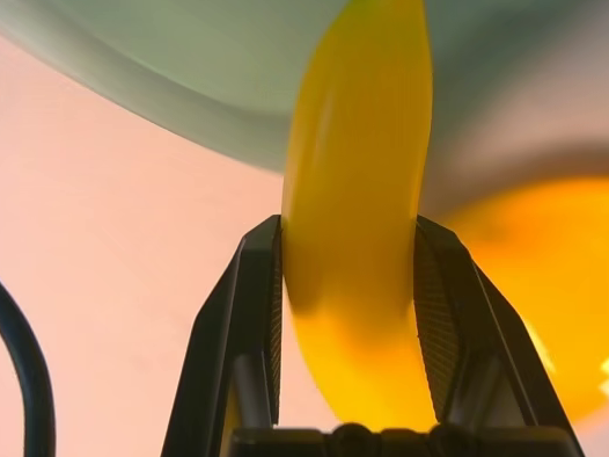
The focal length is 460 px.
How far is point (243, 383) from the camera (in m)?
0.08
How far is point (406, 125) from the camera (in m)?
0.10
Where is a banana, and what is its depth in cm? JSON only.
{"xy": [356, 190], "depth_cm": 10.6}
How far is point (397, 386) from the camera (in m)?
0.12
